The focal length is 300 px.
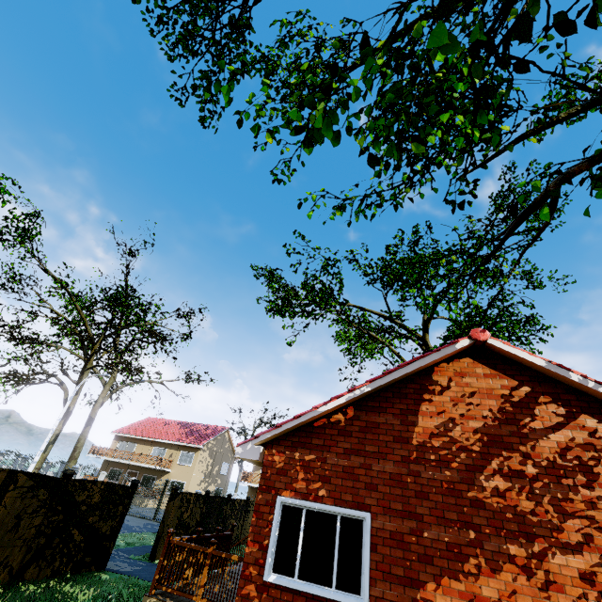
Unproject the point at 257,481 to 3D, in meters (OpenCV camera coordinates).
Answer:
(-4.75, 19.56, 32.69)

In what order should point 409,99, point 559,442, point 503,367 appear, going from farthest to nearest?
point 503,367
point 559,442
point 409,99

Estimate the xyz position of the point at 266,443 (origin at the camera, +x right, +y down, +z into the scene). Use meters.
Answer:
(-0.84, 3.49, 7.37)

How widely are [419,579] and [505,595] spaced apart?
1348 millimetres

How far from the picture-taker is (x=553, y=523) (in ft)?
17.8

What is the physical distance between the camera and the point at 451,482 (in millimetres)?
6098

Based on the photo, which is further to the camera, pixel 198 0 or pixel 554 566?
pixel 198 0

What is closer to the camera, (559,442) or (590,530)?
(590,530)

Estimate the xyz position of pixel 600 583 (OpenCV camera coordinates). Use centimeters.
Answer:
(487, 460, 489)

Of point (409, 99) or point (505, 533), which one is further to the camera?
point (505, 533)

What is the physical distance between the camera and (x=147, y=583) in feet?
30.0

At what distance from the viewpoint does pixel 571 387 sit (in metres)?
6.55

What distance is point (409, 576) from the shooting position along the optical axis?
5.46 metres

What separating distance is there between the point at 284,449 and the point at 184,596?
333 centimetres

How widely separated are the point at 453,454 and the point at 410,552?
6.59ft

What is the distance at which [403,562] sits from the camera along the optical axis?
558cm

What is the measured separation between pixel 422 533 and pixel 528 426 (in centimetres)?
310

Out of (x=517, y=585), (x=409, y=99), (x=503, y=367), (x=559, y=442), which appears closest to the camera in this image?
(x=409, y=99)

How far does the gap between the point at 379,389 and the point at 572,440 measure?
3.82m

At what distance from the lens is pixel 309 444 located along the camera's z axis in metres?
7.13

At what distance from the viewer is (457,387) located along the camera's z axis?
7.09m

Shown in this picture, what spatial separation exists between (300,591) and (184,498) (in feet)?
34.7

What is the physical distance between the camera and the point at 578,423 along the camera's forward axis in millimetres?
6152
